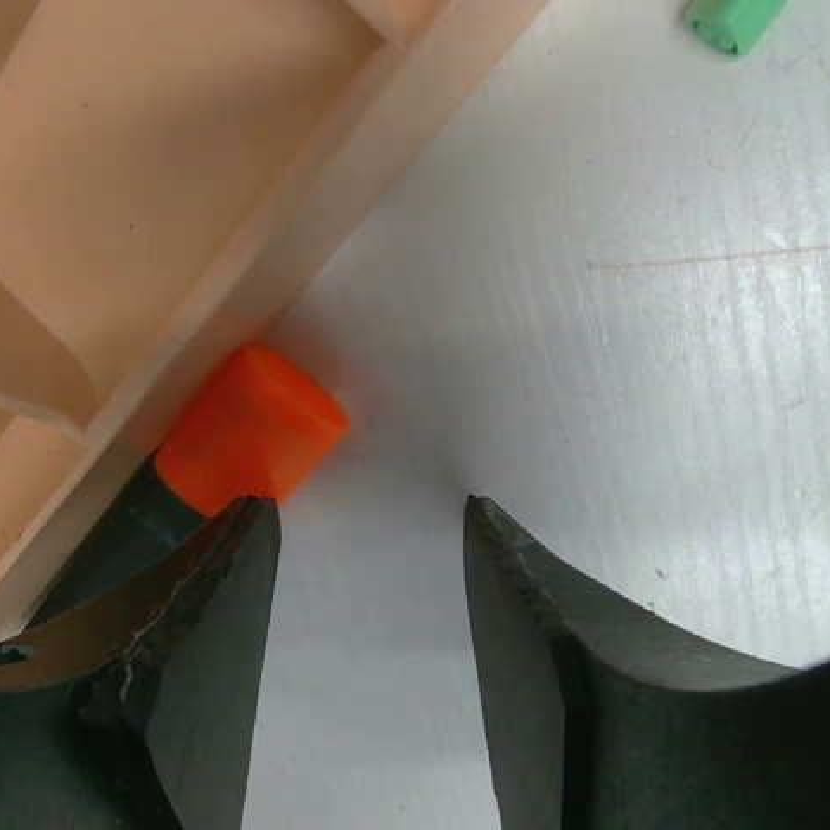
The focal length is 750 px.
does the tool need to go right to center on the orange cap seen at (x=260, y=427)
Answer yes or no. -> No.
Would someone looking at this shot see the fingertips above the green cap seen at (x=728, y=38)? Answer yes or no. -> No.
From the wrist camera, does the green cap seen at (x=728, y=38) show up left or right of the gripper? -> right
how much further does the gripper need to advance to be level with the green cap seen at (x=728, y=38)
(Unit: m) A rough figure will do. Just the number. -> 0.04
